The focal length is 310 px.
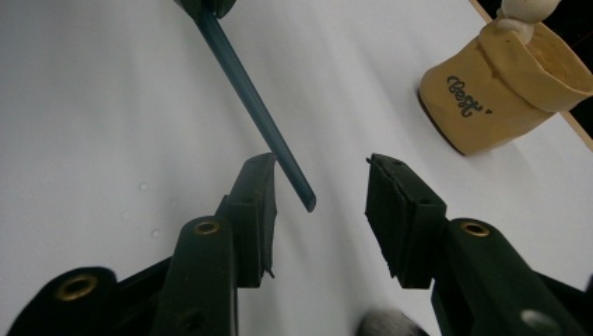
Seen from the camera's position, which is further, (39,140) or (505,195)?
(505,195)

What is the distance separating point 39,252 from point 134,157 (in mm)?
50

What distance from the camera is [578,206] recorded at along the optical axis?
263 millimetres

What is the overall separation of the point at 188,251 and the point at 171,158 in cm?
9.5

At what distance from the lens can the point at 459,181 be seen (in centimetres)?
21.8

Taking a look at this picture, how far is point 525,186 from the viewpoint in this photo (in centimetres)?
24.7

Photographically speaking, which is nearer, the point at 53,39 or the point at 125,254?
the point at 125,254

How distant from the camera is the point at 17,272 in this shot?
0.10 m

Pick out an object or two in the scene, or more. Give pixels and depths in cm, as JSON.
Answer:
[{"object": "tan sack-shaped holder", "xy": [499, 90], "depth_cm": 19.5}]

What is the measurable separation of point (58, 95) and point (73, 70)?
1.7 cm

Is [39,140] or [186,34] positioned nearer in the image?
[39,140]

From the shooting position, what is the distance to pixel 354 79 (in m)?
0.23

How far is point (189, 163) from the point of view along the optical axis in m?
0.15

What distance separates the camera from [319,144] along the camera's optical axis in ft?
0.61

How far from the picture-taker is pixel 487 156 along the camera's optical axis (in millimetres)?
249

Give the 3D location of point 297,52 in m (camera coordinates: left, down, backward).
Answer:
(-0.001, -0.084, -0.222)

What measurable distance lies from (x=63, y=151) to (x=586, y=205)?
386mm

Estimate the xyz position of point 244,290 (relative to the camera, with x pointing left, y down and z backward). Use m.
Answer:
(0.022, 0.052, -0.128)
